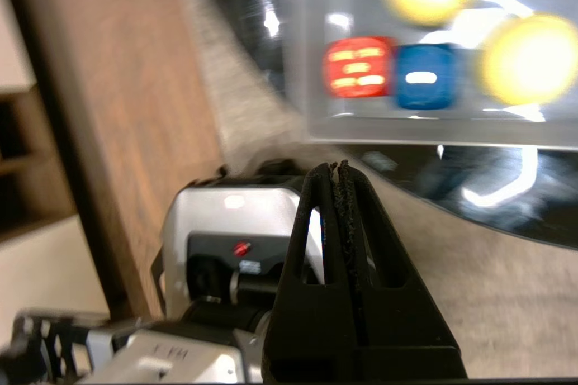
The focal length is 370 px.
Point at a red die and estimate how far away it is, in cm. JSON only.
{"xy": [358, 58], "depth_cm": 29.5}
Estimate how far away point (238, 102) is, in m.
0.879
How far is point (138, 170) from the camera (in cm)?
108.7
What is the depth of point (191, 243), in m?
0.750
